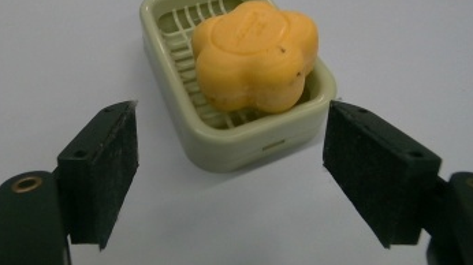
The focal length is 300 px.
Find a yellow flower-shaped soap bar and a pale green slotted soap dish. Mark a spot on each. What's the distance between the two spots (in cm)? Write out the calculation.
Yellow flower-shaped soap bar: pixel (254, 44), depth ≈ 13.6 cm
Pale green slotted soap dish: pixel (228, 140), depth ≈ 13.8 cm
Difference in the image plane ≈ 4.5 cm
Depth difference = 13.8 − 13.6 = 0.2 cm
Total distance = √(difference in the image plane² + depth difference²) = √(4.5² + 0.2²) = 4.5 cm
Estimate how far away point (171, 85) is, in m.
0.156
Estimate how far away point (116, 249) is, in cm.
14.0
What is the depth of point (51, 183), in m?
0.067
